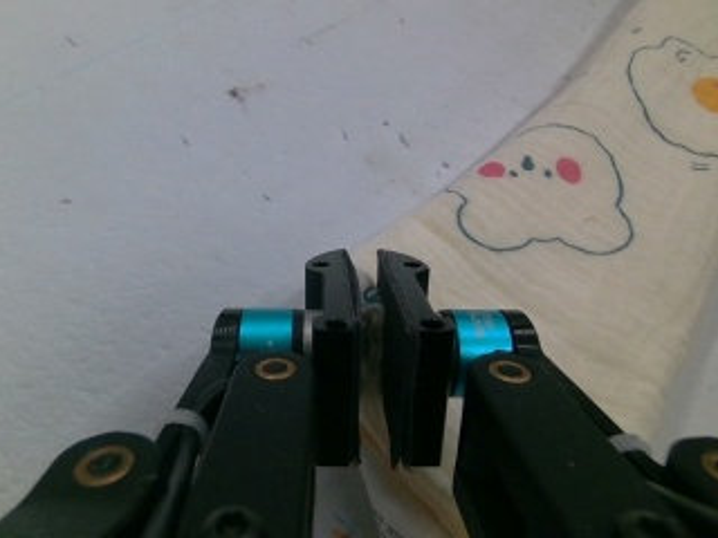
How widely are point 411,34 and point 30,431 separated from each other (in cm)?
19.1

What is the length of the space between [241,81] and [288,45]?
2.8 cm

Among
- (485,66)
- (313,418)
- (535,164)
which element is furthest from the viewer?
(485,66)

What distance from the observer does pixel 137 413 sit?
0.345 feet

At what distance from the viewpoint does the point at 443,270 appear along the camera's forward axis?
0.14m

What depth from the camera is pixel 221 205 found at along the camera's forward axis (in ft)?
0.45

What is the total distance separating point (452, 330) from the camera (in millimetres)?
79

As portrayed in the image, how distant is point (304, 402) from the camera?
0.06 metres

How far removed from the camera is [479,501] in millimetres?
72

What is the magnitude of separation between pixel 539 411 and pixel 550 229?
11.0 cm

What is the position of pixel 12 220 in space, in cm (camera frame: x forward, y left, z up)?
(11.8, 9.0, 1.3)

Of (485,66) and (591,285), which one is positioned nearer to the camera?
(591,285)

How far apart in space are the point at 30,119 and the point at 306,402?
0.13 metres

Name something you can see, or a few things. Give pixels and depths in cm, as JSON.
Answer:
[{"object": "cloth", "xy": [611, 256], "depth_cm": 16.4}]

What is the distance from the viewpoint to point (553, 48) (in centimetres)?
22.3

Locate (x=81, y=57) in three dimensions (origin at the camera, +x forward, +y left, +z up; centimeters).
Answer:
(15.1, 9.1, 7.0)

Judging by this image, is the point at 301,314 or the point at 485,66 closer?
the point at 301,314

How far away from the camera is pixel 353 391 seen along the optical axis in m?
0.08
